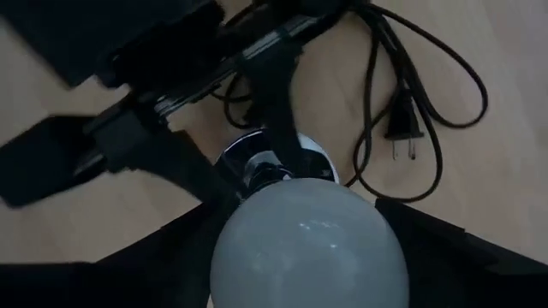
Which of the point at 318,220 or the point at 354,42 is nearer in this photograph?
the point at 318,220

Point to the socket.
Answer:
(273, 164)

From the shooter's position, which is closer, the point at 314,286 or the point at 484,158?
the point at 314,286

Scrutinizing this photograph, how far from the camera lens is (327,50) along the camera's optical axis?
216 millimetres

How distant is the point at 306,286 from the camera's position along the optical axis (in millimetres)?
74

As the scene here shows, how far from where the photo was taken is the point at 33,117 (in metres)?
0.221

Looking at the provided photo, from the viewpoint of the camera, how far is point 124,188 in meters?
0.227

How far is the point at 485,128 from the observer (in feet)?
0.743

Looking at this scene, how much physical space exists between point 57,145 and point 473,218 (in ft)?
0.946

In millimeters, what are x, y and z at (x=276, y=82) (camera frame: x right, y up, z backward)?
(1, 35, -135)

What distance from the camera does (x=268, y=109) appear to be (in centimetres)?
13.9

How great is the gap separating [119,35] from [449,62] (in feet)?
0.772

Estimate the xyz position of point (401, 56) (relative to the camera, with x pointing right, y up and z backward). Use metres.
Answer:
(0.095, 0.075, -0.209)

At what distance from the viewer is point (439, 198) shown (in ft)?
0.759

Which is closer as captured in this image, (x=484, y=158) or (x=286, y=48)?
(x=286, y=48)

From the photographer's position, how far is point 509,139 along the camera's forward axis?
22.7 cm

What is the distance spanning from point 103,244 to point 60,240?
36 millimetres

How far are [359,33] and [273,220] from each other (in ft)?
0.619
